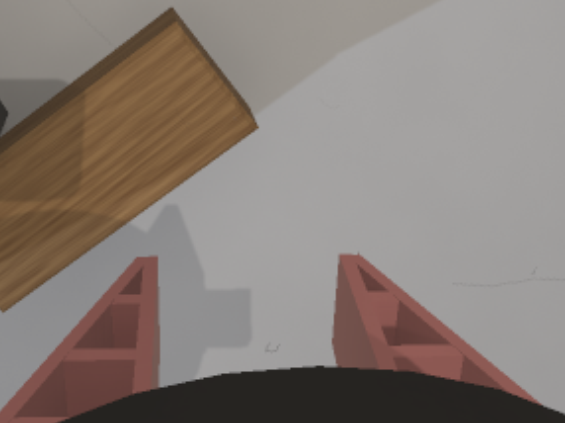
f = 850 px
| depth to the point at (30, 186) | 22.6 cm |
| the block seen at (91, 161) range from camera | 22.6 cm |
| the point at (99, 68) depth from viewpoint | 22.8 cm |
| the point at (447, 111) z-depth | 26.2 cm |
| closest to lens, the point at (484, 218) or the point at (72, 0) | the point at (72, 0) |
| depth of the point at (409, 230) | 27.7 cm |
